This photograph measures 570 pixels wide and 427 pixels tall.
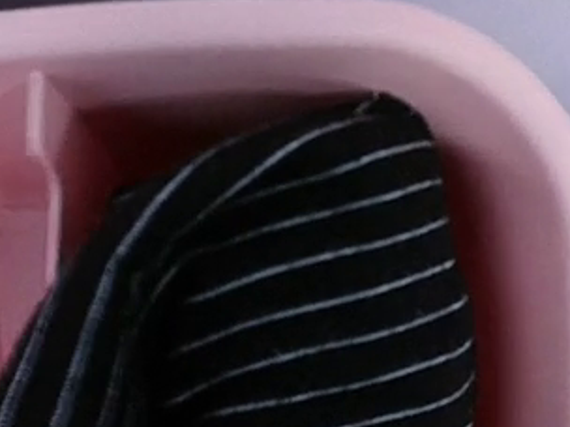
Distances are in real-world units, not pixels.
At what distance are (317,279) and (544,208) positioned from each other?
27mm

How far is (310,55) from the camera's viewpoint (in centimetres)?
7.0

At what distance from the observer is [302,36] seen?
0.068 metres

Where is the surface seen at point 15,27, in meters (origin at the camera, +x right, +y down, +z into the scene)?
(-0.031, -0.021, 0.067)

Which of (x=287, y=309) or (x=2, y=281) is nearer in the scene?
(x=287, y=309)

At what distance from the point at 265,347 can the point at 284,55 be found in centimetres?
3.2

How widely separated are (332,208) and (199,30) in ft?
0.081

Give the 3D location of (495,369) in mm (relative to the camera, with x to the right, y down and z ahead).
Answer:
(27, 20, 78)

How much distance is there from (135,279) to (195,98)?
0.026m

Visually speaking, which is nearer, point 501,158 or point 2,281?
point 501,158

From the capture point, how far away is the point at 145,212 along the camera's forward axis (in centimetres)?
6.9

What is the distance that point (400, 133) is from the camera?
7.5 cm

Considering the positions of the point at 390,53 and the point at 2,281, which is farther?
the point at 2,281

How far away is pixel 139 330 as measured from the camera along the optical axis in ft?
0.225

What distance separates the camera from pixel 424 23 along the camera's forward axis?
6.8 centimetres

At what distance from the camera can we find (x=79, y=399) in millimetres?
61

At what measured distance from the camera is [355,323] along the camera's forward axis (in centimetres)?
7.0

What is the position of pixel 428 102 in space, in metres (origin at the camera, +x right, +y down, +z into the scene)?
(0.017, -0.013, 0.074)

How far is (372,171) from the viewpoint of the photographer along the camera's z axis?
0.241 feet

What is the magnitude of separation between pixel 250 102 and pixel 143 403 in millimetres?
40
